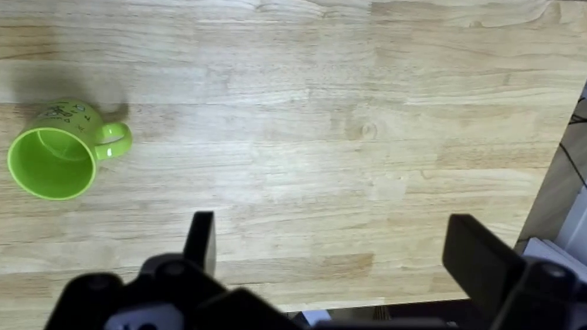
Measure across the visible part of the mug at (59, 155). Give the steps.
Actual size ≈ 11.8 cm
Edges: (27, 191), (99, 114)
Size in pixels = √((99 − 27)² + (191 − 114)²) = 105 px
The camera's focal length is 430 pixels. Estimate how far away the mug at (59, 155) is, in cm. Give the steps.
Depth = focal length × actual size / size in pixels = 430 × 11.8 / 105 = 48.3 cm
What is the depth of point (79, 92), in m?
0.510
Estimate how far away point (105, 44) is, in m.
0.489
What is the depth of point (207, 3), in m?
0.484
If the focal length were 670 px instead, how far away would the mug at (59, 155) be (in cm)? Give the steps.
Depth = focal length × actual size / size in pixels = 670 × 11.8 / 105 = 75.3 cm
